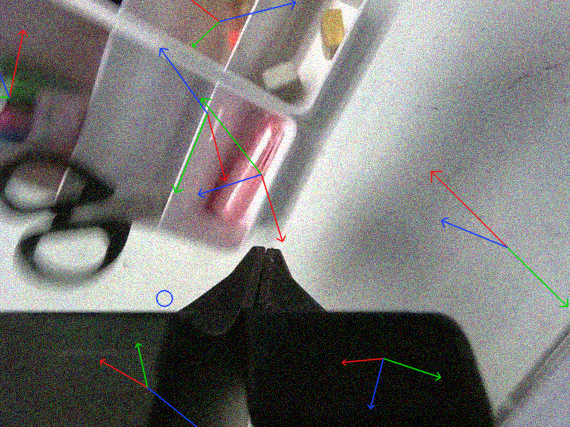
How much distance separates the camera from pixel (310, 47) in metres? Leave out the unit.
0.261
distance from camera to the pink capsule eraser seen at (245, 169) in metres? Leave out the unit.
0.271
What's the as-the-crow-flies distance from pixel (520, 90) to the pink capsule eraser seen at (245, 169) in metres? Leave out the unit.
0.209
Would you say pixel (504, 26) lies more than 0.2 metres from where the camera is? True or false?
true
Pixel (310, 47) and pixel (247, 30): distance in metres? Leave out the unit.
0.092
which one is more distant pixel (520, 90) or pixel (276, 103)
pixel (520, 90)
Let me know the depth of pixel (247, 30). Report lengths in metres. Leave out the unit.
0.183
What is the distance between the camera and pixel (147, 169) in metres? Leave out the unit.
0.268
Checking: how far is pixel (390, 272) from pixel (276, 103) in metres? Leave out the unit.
0.167
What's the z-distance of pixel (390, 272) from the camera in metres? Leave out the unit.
0.284
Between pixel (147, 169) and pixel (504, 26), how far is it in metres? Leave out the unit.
0.280
